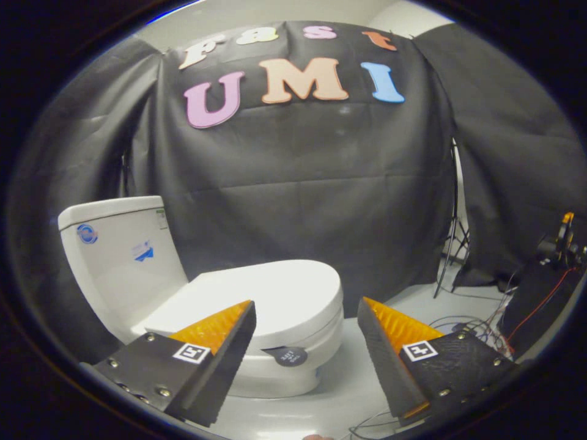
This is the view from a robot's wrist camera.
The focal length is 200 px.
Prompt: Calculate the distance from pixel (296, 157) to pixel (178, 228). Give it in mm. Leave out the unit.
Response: 649

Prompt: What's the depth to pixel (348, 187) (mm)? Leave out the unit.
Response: 762

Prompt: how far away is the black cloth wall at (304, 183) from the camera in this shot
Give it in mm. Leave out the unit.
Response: 781

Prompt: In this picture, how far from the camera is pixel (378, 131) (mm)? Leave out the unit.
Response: 714

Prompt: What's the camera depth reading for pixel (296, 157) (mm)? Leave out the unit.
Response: 768

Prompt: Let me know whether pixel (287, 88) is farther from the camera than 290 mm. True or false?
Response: true

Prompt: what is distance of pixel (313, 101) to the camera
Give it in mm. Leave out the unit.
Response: 708

